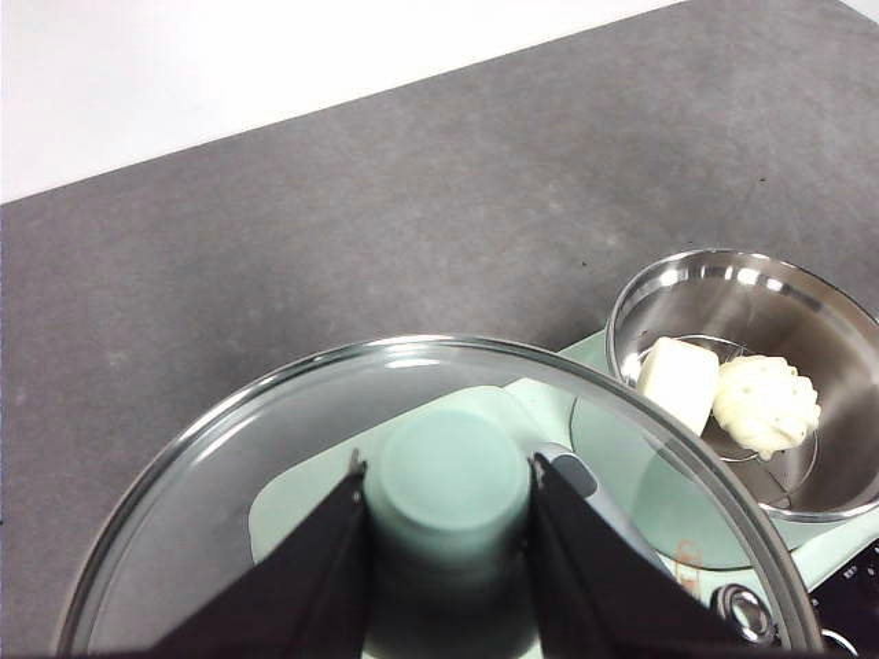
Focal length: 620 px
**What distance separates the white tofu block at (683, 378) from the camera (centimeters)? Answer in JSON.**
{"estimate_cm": 33.0}

